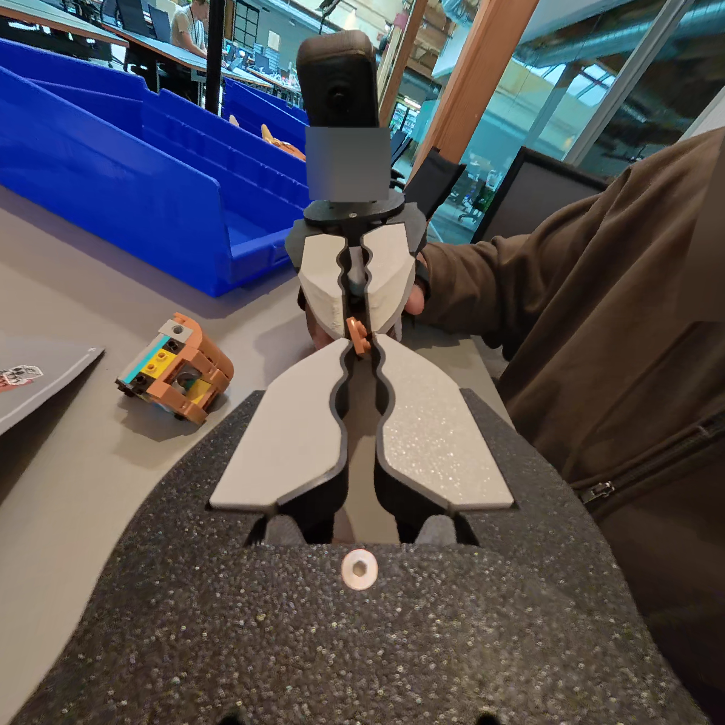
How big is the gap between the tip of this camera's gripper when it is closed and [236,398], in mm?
116

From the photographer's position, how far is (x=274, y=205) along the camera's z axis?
1.349ft

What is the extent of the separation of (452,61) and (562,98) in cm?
234.8

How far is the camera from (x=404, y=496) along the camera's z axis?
0.226ft

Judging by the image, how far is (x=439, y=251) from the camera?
0.337 meters

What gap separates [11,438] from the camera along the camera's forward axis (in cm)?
14.7

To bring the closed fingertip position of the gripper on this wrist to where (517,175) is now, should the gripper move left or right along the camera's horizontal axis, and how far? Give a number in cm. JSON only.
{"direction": "right", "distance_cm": 41.0}

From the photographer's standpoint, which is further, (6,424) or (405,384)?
(6,424)

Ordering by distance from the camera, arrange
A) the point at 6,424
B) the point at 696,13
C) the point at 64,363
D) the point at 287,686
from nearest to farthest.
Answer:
the point at 287,686
the point at 6,424
the point at 64,363
the point at 696,13

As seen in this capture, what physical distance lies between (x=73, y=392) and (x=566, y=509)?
0.235 meters

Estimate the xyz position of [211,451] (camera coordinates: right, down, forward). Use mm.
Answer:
(-37, 22, 75)

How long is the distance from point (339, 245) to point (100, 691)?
7.43 inches

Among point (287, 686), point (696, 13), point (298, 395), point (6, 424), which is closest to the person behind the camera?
point (287, 686)

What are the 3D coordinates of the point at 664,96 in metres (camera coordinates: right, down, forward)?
(2.916, -2.563, 2.935)

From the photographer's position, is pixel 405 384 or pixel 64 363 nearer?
pixel 405 384

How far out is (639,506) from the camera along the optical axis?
0.220 metres

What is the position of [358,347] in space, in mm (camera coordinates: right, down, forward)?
(-2, -7, 136)

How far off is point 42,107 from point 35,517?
0.936ft

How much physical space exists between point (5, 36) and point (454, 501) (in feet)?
9.517

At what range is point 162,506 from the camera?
63mm

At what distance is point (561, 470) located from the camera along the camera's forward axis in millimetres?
274

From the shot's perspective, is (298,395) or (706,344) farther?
(706,344)

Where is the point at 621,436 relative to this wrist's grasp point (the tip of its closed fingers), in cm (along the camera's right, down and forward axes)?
(20.7, 6.8, 9.9)

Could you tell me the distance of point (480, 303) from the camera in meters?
0.366

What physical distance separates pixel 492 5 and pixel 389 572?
1911mm

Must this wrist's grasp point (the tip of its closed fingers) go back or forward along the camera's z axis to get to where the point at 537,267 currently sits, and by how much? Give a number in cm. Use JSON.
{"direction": "forward", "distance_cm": 20.7}

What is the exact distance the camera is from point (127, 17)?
3.061 meters
